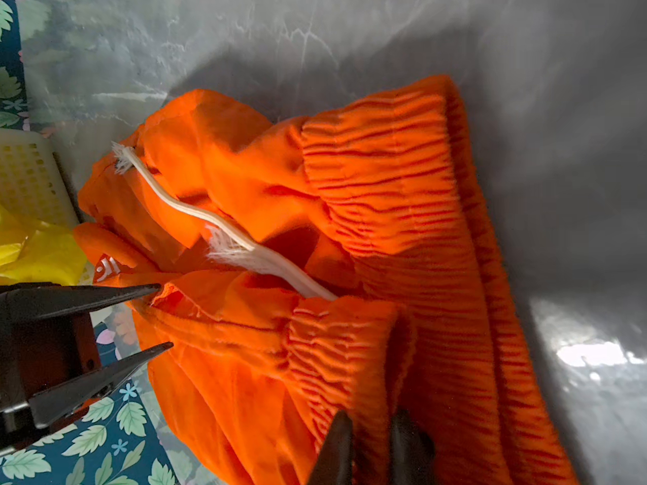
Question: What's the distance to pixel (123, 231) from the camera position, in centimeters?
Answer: Roughly 30.7 centimeters.

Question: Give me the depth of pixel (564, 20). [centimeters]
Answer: It's 7.0 centimeters away.

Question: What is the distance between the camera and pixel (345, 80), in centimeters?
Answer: It's 12.0 centimeters away.

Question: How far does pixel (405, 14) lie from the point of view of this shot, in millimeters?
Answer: 96 millimeters, roughly.

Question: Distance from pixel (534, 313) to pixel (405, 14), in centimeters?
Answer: About 9.2 centimeters.

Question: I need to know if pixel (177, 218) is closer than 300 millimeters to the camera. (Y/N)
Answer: Y

